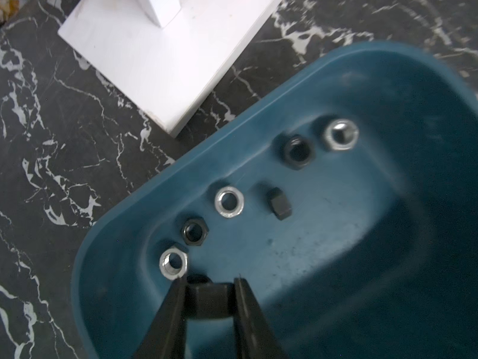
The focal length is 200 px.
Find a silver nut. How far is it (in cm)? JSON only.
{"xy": [173, 263], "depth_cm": 17.5}
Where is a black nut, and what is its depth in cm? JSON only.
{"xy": [280, 205], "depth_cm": 15.0}
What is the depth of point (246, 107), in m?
0.181
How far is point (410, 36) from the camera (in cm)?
16.8
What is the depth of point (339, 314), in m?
0.157
